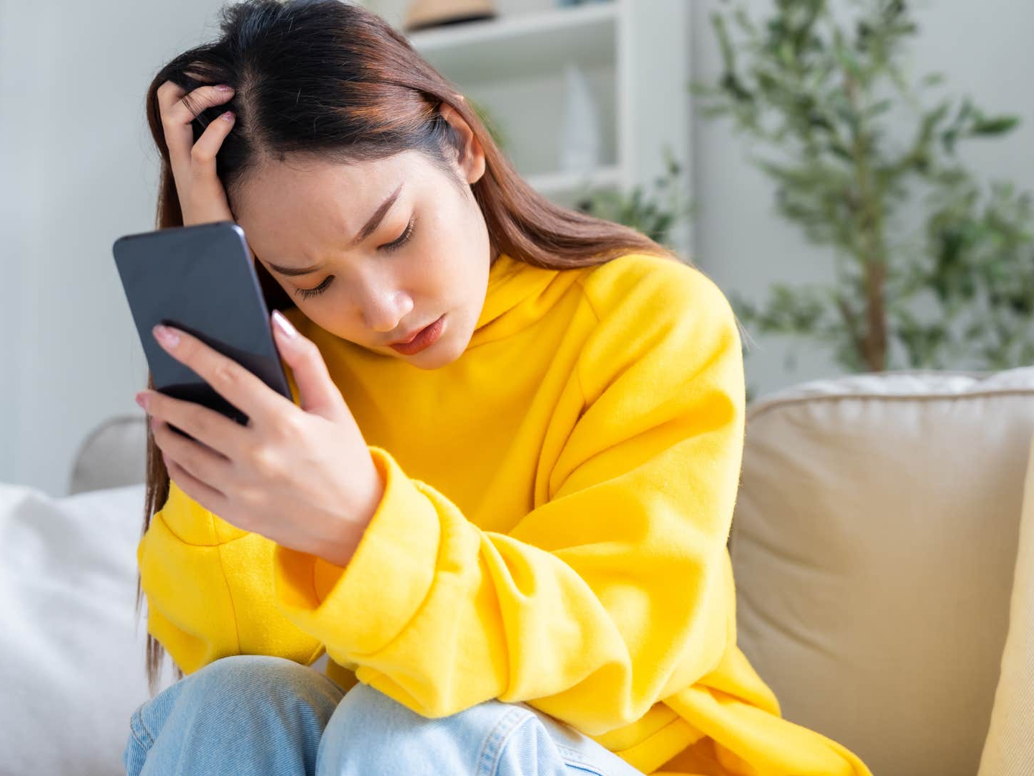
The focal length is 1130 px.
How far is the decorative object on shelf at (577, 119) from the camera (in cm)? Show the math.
Endpoints: (578, 66), (578, 173)
True size ≈ 21.4 cm
Size in the image = 173 − 66 = 107 px
Distance from the camera = focal length × true size ÷ size in the image = 1130 × 21.4 ÷ 107 = 226.0 cm
